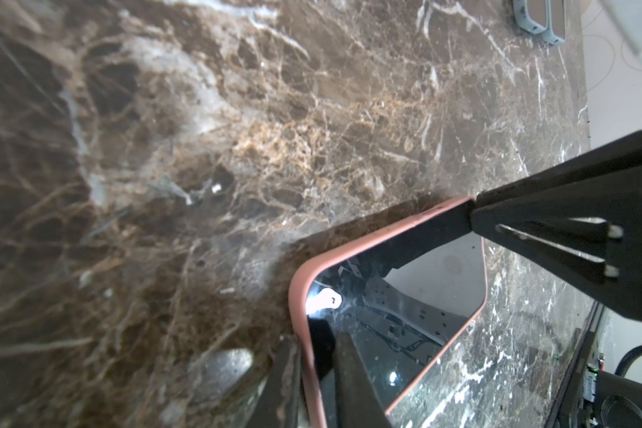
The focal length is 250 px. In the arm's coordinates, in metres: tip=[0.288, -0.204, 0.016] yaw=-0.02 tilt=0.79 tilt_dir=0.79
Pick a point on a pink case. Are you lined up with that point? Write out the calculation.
Pink case: at (300, 292)
Spot straight below the gripper: (314, 351)
Offset right in the picture ≈ -0.006 m
Offset up in the picture ≈ 0.021 m
Picture right, in the arm's axes = (cos(yaw), sin(yaw)) = (cos(-0.02), sin(-0.02)) = (1.000, -0.020)
Picture up, in the arm's axes = (-sin(yaw), cos(yaw)) = (0.020, 1.000)
Move = offset right × picture right + offset up × picture up = -0.006 × (1.000, -0.020) + 0.021 × (0.020, 1.000) = (-0.006, 0.021) m
Target = tip + move = (0.288, -0.204) + (-0.006, 0.021) = (0.282, -0.183) m
Length of the move = √((-0.006)² + 0.021²) = 0.022 m
Lined up (within 0.02 m)? 0.022 ≥ 0.02, so no
